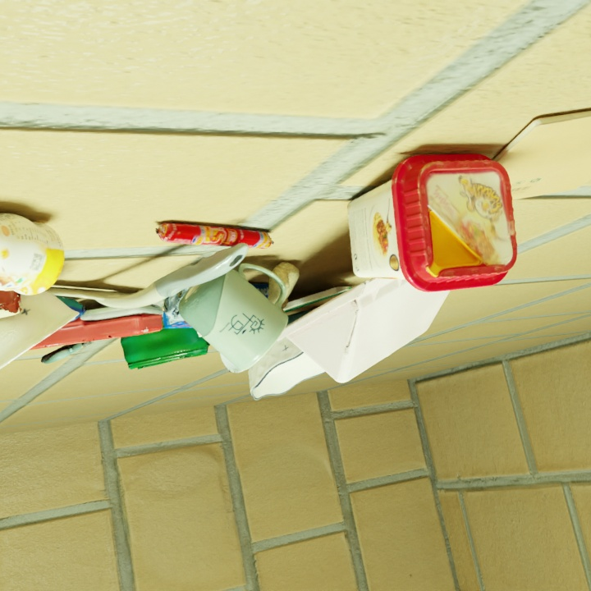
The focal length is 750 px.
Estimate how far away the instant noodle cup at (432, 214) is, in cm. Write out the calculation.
Edges: (348, 223), (514, 223)
Physical size ≈ 15.1 cm
Size in pixels = 514 − 348 = 166 px
Distance from the camera = focal length × physical size ÷ size in pixels = 750 × 15.1 ÷ 166 = 68.2 cm
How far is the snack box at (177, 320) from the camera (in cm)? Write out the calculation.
Edges: (163, 307), (268, 294)
Physical size ≈ 14.8 cm
Size in pixels = √((268 − 163)² + (307 − 294)²) = 106 px
Distance from the camera = focal length × physical size ÷ size in pixels = 750 × 14.8 ÷ 106 = 104.7 cm
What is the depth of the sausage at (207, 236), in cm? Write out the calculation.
Edges: (156, 231), (272, 239)
Physical size ≈ 11.4 cm
Size in pixels = √((272 − 156)² + (239 − 231)²) = 116 px
Distance from the camera = focal length × physical size ÷ size in pixels = 750 × 11.4 ÷ 116 = 73.7 cm
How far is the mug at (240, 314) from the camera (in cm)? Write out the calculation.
Edges: (189, 289), (255, 364)
Physical size ≈ 11.5 cm
Size in pixels = √((255 − 189)² + (364 − 289)²) = 100 px
Distance from the camera = focal length × physical size ÷ size in pixels = 750 × 11.5 ÷ 100 = 86.2 cm
